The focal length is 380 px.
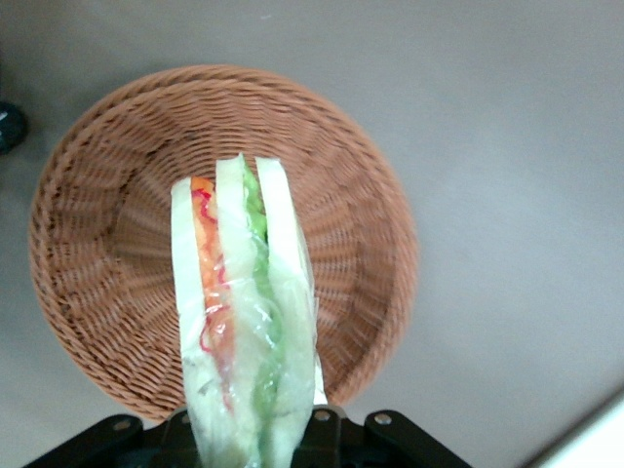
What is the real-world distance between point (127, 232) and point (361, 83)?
23.2 centimetres

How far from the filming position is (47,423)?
1.252 feet

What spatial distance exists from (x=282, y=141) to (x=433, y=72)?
5.29 inches

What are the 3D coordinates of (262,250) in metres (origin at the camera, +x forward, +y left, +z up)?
(0.121, 0.017, -0.004)

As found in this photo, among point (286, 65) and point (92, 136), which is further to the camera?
point (286, 65)

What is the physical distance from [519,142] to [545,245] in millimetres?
95

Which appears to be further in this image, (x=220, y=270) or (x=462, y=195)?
(x=462, y=195)

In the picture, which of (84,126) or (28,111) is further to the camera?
(28,111)

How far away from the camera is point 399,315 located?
0.29 meters

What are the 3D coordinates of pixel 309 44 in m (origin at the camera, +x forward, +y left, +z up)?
(0.299, 0.004, 0.154)

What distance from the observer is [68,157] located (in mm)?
265

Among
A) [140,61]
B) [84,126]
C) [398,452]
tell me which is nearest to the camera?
[398,452]

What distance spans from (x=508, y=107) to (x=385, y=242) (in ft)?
0.50

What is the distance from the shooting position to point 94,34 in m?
0.30

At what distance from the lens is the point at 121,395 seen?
309mm

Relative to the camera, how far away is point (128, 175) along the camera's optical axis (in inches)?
12.16

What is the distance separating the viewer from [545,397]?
37.3cm

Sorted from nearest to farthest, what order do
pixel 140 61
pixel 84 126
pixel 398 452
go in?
pixel 398 452
pixel 84 126
pixel 140 61

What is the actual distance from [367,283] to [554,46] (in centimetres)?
24.1

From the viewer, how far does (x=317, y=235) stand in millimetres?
318

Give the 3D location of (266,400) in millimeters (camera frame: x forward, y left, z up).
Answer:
(105, 13, -45)

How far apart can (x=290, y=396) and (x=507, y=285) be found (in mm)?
301

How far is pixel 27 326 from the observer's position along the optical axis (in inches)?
14.04
